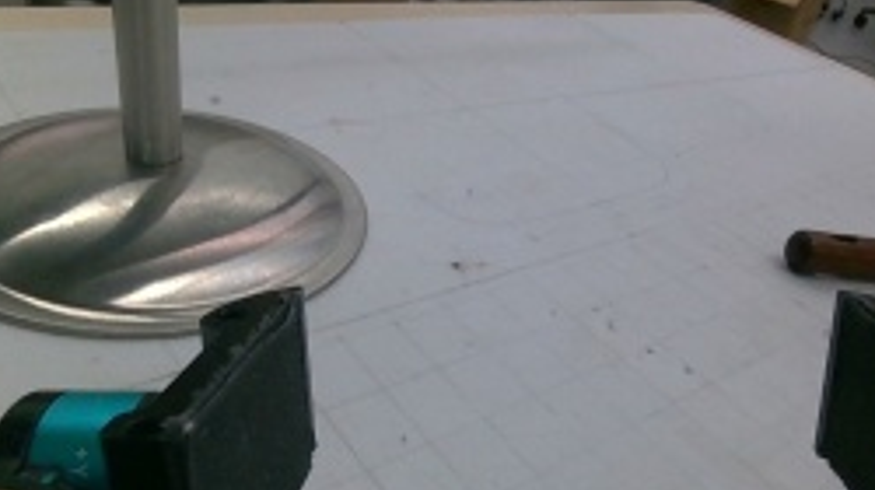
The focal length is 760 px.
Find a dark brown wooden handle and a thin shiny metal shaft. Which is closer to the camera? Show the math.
Dark brown wooden handle: pixel (841, 257), depth ≈ 32.1 cm
Thin shiny metal shaft: pixel (152, 92), depth ≈ 24.5 cm
Compare the depths: 24.5 < 32.1
Closer to the camera: thin shiny metal shaft
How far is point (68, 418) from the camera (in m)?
0.075
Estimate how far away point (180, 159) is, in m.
0.266
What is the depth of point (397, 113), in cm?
37.7
